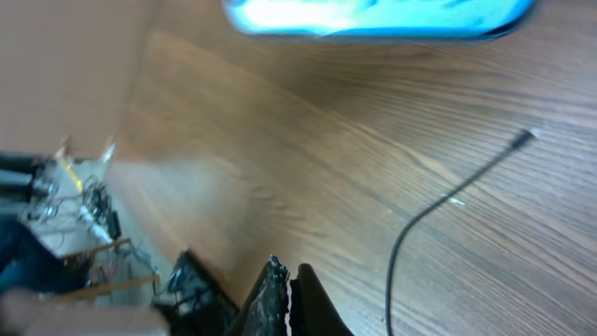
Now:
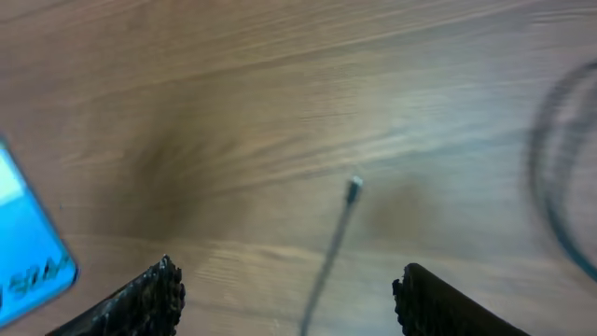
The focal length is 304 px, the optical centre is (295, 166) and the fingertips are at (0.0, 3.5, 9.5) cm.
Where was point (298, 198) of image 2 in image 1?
[468, 126]
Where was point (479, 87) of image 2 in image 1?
out of view
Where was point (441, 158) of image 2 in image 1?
out of view
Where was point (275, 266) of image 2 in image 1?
[412, 169]
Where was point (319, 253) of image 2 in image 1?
[458, 177]
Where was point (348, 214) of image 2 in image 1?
[505, 157]
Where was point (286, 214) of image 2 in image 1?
[449, 133]
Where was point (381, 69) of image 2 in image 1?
out of view
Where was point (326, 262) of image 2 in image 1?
[460, 186]
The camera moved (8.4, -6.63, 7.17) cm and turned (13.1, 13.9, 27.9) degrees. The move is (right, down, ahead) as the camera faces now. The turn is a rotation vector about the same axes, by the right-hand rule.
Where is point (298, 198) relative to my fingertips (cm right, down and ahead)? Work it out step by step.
Same point in image 1: (468, 126)
Lens distortion: small
Corrected for the turn = (468, 126) rotated by (-13.1, -13.9, -27.9) degrees = (362, 143)
Disparity in x = 362 - 298 = 64 px
Pixels from centre = 362 - 295 = 67 px
Depth = (focal length · move right - pixels from centre · move ahead) / disparity = (304 · 8.4 - 67 · 7.17) / 64 = (2553.6 - 480.39) / 64 = 2073.21 / 64 = 32.4 cm
Right of the camera = (x - centre x) · depth / focal length = (298 - 295) · 32.4 / 304 = 0.3 cm
Down from the camera = (y - centre y) · depth / focal length = (198 - 166) · 32.4 / 304 = 3.4 cm
Offset = (right, down, depth) - fingertips = (0.3, 3.4, 32.4) - (0.0, 3.5, 9.5) = (0.3, -0.1, 22.9) cm
If I closed now, would that point be between the fingertips? no
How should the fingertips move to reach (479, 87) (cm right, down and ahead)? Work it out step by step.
Same point in image 1: out of view, so can't triangulate
Estimated depth ≈ 27.2 cm
Right of the camera ≈ 16.7 cm
Down from the camera ≈ -7.2 cm
Offset = (right, down, depth) - fingertips = (16.7, -7.2, 27.2) - (0.0, 3.5, 9.5) = (16.7, -10.7, 17.7) cm
If I closed now, would that point be between the fingertips? no
